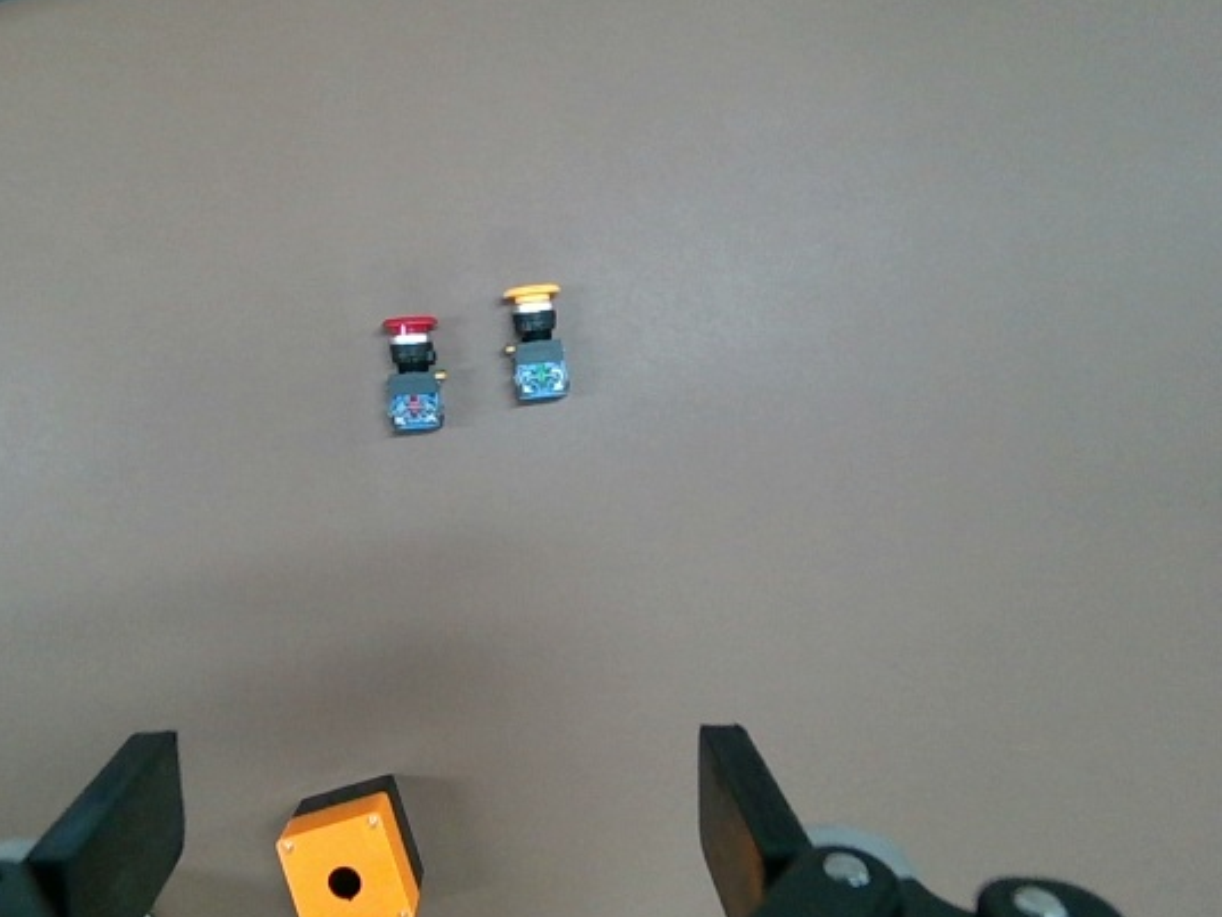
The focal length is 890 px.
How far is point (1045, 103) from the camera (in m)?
0.601
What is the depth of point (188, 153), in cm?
62.3
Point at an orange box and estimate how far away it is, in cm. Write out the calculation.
Pixel: (347, 847)
Endpoints: (289, 883), (413, 846)
Size in the image = sqrt((413 - 289)**2 + (883 - 846)**2) = 129 px
Actual size ~ 8.2 cm
Depth = focal length * actual size / size in the image = 890 * 8.2 / 129 = 56.6 cm
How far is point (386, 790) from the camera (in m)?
0.609
